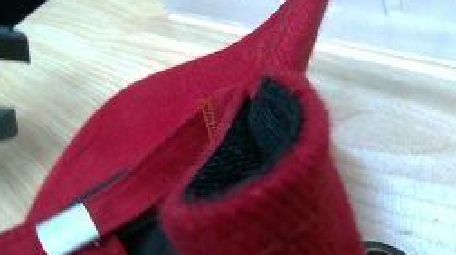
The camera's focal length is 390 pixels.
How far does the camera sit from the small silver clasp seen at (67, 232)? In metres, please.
0.205
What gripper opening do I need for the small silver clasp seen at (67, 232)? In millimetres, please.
27
